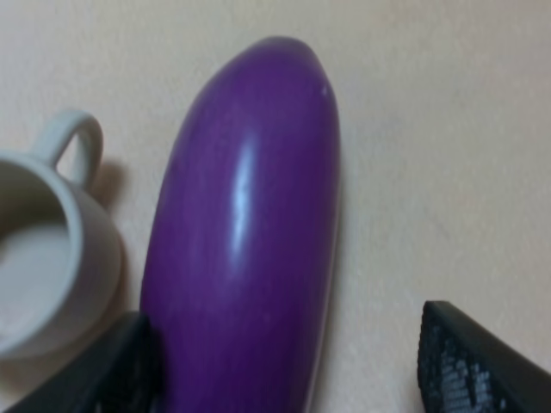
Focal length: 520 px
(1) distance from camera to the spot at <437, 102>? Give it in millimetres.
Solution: 179 millimetres.
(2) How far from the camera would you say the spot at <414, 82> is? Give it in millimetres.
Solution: 180 millimetres.
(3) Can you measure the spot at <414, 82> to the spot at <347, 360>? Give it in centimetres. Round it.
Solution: 10 centimetres.
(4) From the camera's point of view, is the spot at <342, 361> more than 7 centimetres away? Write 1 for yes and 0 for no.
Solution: 1
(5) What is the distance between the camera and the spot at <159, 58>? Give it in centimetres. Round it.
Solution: 18 centimetres.
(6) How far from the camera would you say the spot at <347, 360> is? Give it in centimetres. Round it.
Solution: 16 centimetres.
